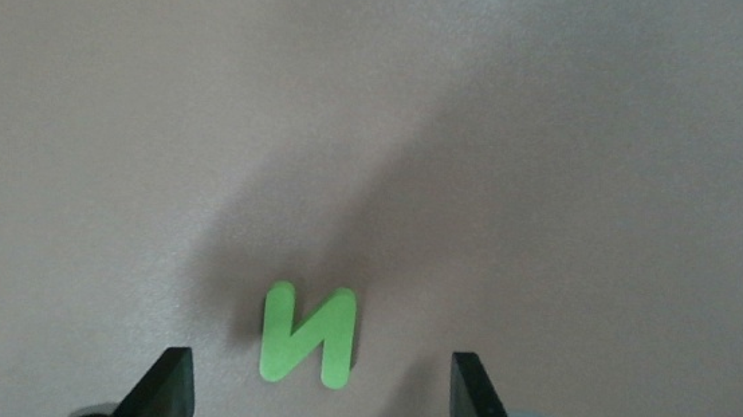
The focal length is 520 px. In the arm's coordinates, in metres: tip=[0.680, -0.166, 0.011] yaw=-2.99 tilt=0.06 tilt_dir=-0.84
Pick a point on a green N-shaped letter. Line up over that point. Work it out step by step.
Green N-shaped letter: pixel (330, 325)
Going straight down, the gripper lands at: (323, 373)
Error right in the image ~ 0.003 m
Error up in the image ~ 0.017 m
Image right, in the arm's axes = (cos(yaw), sin(yaw)) = (cos(-2.99), sin(-2.99)) = (-0.989, -0.151)
Image up, in the arm's axes = (-sin(yaw), cos(yaw)) = (0.151, -0.989)
Move = error right * image right + error up * image up = 0.003 * (-0.989, -0.151) + 0.017 * (0.151, -0.989) = (0.000, -0.017) m
New position = tip + move = (0.680, -0.166) + (0.000, -0.017) = (0.680, -0.183) m
Length of the move = sqrt(0.000**2 + (-0.017)**2) = 0.017 m
Lined up already (within 0.02 m)? 0.017 < 0.02, so yes
